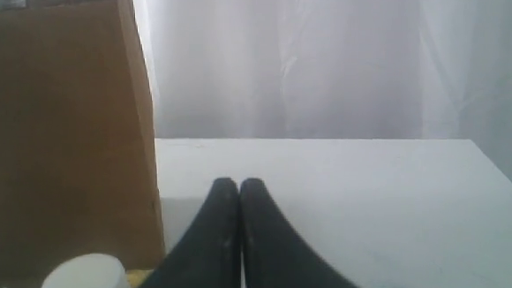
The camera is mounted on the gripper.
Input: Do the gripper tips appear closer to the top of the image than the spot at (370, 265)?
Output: yes
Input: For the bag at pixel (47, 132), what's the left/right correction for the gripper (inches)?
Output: left 6.4 in
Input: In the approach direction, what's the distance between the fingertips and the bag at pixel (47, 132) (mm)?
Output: about 258 mm
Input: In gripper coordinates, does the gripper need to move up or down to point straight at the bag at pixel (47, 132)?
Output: down
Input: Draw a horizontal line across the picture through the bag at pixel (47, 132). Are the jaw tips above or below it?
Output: below
